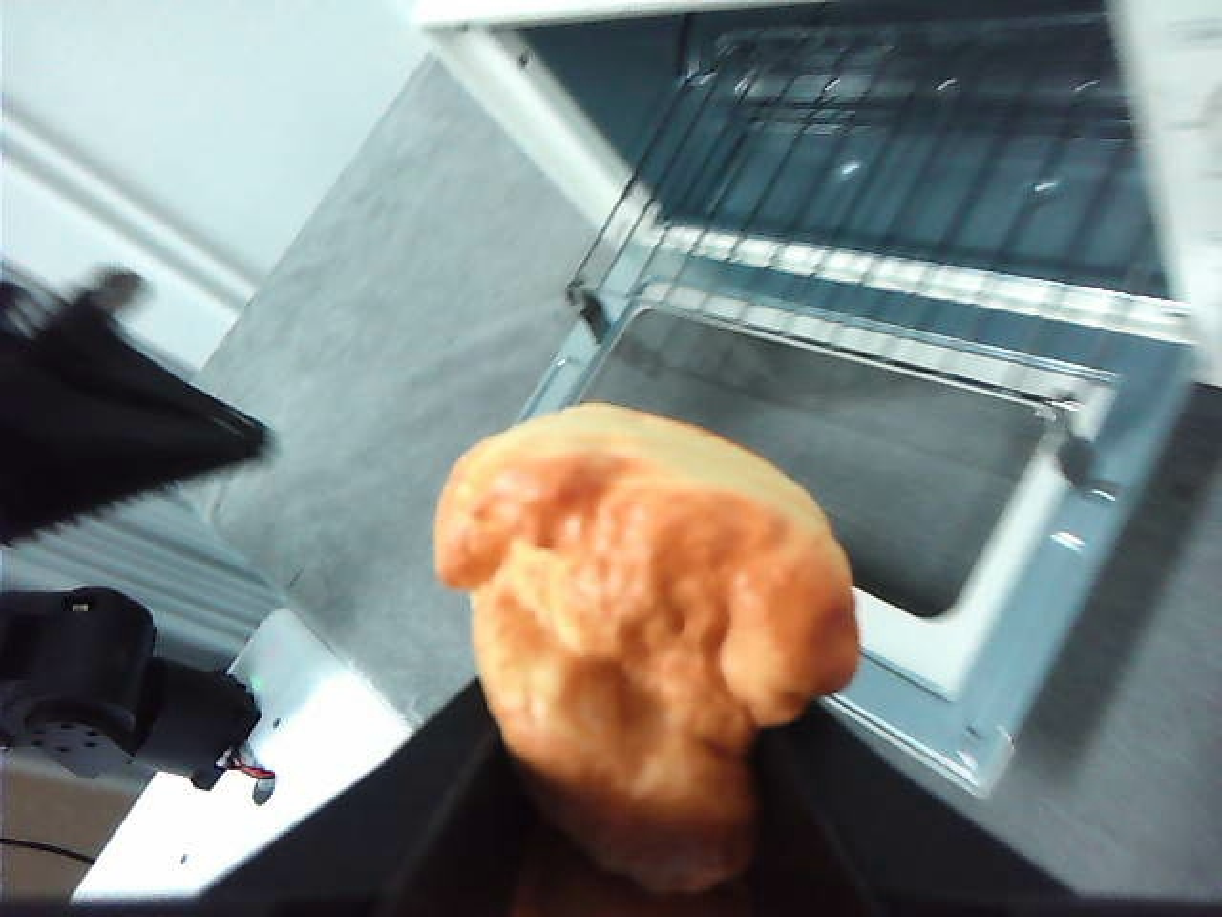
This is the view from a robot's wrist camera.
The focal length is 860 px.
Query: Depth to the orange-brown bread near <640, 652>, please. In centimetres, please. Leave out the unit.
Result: 8.4
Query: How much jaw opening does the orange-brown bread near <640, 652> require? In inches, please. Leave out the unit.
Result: 1.6
